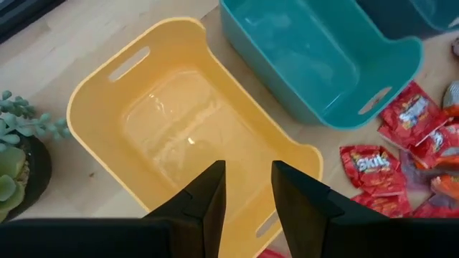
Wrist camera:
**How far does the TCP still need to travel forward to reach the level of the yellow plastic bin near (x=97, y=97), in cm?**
The yellow plastic bin near (x=97, y=97): 10.8 centimeters.

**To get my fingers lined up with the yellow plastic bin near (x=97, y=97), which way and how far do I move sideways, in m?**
0.131 meters to the left, roughly.

